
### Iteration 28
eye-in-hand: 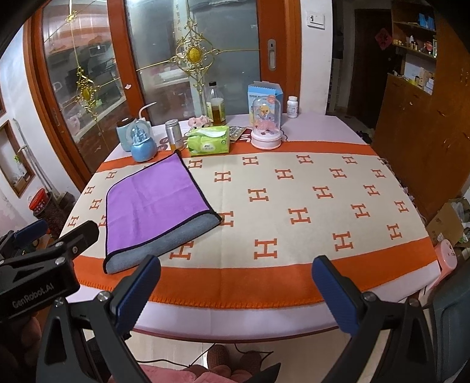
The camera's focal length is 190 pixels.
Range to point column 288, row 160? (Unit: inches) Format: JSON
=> {"value_in": 22.1}

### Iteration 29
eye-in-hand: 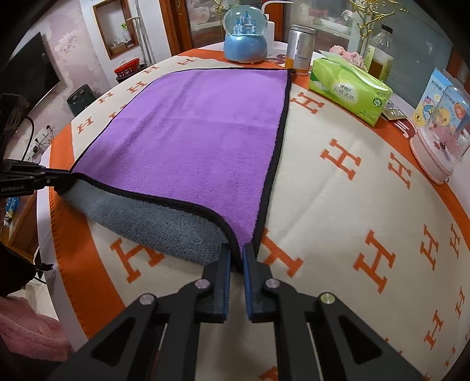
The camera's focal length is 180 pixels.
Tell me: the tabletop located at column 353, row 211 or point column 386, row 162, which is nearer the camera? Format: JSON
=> {"value": "tabletop located at column 353, row 211"}
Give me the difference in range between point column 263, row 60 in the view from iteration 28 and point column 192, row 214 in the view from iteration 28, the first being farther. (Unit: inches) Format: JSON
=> {"value_in": 10.9}
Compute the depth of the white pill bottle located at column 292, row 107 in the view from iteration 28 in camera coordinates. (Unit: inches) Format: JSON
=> {"value_in": 30.5}
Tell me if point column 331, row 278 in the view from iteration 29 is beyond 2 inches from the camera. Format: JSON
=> {"value": true}
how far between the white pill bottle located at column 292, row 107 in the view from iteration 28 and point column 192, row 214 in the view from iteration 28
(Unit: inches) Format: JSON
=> {"value_in": 26.7}
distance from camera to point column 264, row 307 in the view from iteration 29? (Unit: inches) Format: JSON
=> {"value_in": 2.6}
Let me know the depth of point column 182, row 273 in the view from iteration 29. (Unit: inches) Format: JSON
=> {"value_in": 5.2}
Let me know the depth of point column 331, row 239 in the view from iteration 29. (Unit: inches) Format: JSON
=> {"value_in": 5.5}
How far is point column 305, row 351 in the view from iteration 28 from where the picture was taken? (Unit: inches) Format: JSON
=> {"value_in": 27.2}
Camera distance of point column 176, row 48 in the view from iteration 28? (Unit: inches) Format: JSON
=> {"value_in": 25.5}
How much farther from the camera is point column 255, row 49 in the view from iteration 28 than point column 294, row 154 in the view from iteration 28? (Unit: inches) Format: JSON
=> {"value_in": 3.6}
